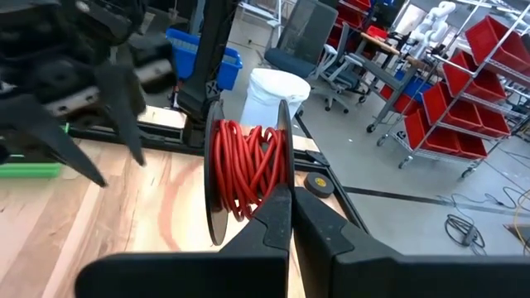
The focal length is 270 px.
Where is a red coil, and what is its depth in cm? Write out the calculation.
Location: (249, 175)
Edges: (215, 170), (286, 170)
Size in the image = 286 - 215 = 71 px
True size: about 3.1 cm
Depth = focal length * true size / size in the image = 270 * 3.1 / 71 = 11.8 cm
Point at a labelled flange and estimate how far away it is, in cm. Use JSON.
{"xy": [216, 212], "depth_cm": 11.9}
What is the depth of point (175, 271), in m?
0.035
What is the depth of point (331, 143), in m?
2.804
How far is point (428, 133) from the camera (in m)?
2.718
